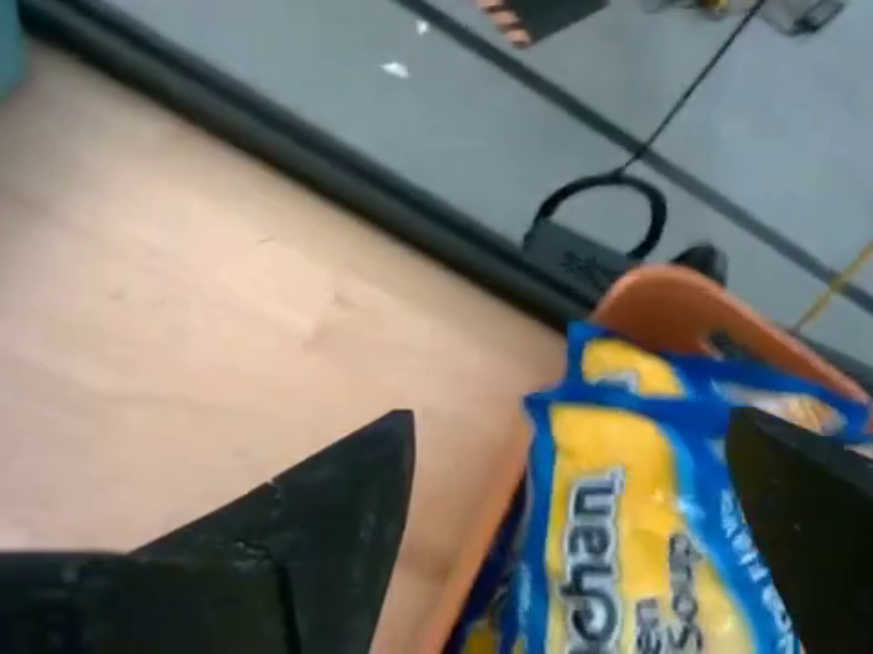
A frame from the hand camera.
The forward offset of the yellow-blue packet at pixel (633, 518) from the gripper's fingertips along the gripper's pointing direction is 3.0 cm.
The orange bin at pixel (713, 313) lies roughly 12.6 cm from the fingertips.
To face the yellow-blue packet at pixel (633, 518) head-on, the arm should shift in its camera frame down.
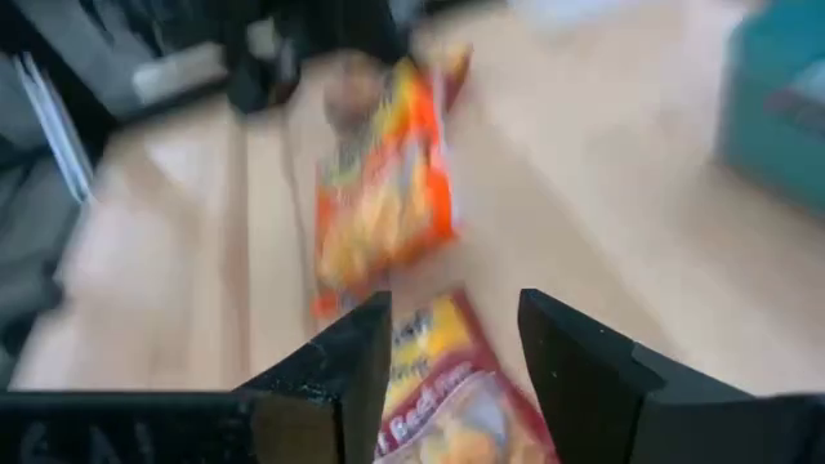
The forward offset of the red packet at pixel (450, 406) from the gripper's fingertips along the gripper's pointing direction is 6.4 cm.
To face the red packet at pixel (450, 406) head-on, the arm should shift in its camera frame down.
